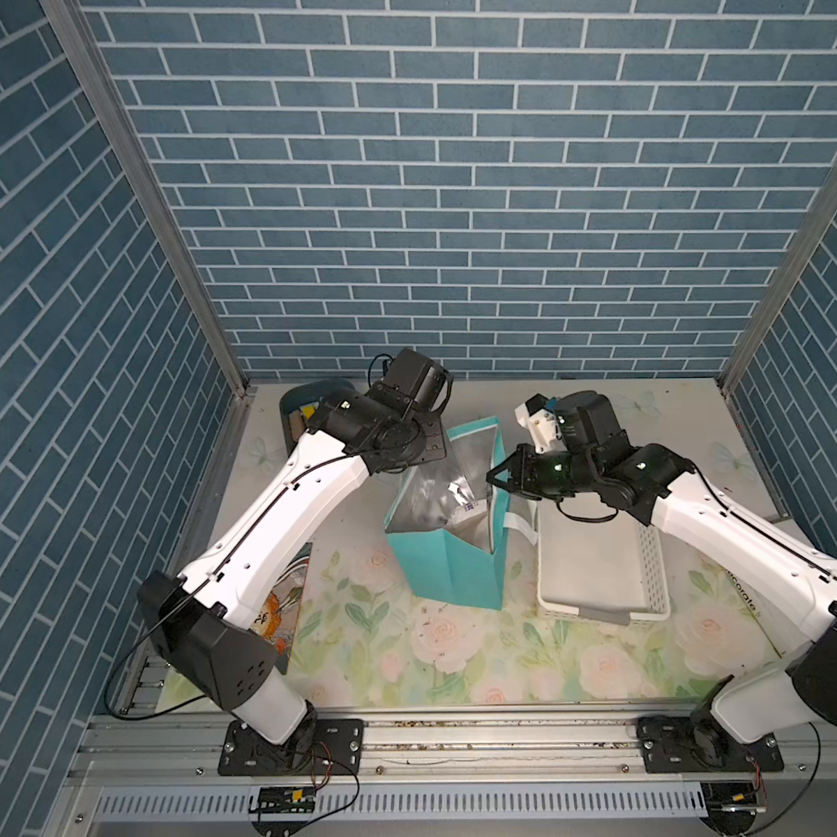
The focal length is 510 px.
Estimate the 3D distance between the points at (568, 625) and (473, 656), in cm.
16.8
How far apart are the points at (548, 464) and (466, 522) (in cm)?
29.6
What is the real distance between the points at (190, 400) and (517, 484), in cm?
76.4
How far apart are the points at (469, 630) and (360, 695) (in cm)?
19.9
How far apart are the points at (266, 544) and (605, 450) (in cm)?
37.7
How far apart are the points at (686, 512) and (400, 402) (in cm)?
31.7
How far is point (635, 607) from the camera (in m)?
0.882
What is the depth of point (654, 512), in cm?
55.4
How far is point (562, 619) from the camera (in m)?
0.865
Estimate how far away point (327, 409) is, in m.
0.514
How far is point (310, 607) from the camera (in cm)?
88.8
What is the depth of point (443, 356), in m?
1.219
